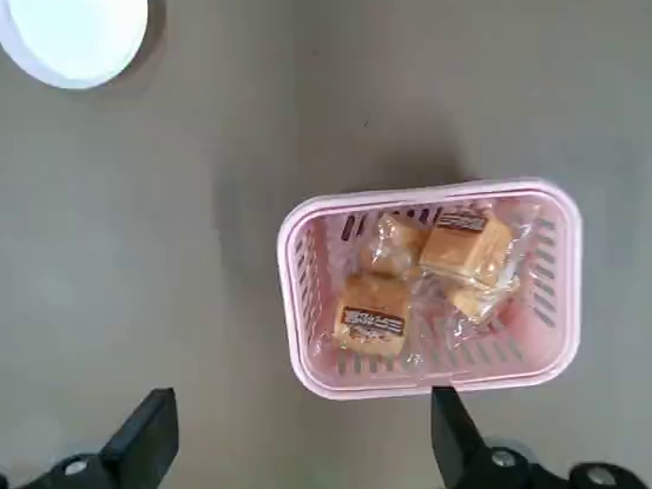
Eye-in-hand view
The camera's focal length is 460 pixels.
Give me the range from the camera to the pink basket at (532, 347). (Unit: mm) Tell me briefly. It's 473 millimetres away.
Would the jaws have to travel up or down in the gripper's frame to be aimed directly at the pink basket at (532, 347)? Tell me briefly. Move the gripper down.
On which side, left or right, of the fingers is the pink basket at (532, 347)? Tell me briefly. right
